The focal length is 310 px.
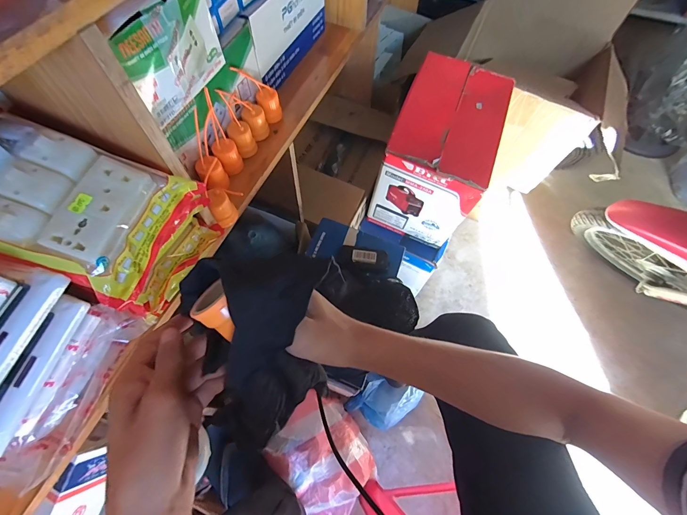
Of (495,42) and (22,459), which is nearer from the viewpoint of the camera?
(22,459)

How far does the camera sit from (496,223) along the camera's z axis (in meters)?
1.283

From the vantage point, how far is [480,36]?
107.6 centimetres

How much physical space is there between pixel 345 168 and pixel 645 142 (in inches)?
60.41

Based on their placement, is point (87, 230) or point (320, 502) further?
point (320, 502)

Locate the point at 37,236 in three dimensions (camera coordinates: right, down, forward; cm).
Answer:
(-26.6, -1.9, 27.4)

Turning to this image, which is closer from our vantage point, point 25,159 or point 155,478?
point 155,478

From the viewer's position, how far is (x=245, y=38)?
49.2 cm

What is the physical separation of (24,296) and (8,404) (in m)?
0.100

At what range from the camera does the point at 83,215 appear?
288mm

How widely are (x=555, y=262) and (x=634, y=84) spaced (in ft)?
5.103

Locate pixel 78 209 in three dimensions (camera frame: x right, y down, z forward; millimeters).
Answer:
(-242, -44, 287)

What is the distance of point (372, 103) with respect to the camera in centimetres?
102.6

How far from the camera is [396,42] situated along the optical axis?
4.100 feet

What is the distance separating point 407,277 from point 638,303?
0.854 m

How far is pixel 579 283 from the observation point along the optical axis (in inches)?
47.36

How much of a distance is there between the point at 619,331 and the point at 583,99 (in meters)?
0.819

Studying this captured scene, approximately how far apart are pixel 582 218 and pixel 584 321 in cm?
40.0

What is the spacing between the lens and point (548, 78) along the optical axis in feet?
3.397

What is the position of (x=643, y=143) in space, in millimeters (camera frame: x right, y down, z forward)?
(1437, -545, 1506)

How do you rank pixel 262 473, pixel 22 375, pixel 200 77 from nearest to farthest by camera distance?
pixel 22 375 < pixel 200 77 < pixel 262 473

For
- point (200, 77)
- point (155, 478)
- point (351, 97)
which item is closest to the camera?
point (155, 478)

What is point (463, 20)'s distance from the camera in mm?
1067
